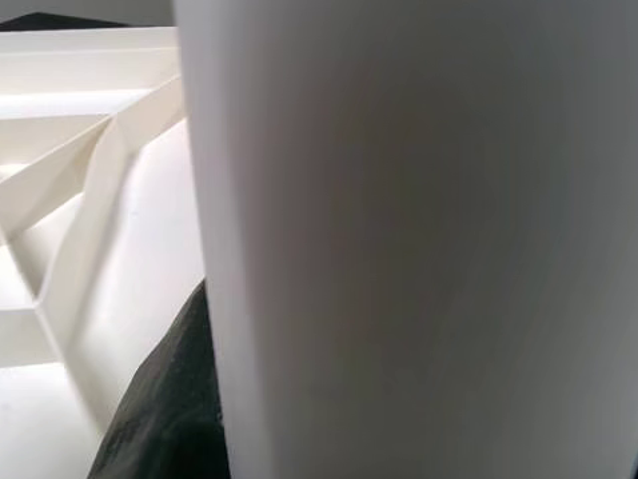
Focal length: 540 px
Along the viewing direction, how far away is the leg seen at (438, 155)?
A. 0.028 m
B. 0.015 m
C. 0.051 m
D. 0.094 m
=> C. 0.051 m
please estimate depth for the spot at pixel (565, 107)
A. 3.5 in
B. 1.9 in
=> B. 1.9 in
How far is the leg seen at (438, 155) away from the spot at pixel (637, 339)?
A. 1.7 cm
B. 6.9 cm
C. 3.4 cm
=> C. 3.4 cm
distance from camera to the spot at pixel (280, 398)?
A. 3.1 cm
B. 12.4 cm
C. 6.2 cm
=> C. 6.2 cm
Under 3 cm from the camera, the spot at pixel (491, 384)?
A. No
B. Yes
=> A. No
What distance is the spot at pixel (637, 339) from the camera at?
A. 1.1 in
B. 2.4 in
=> B. 2.4 in
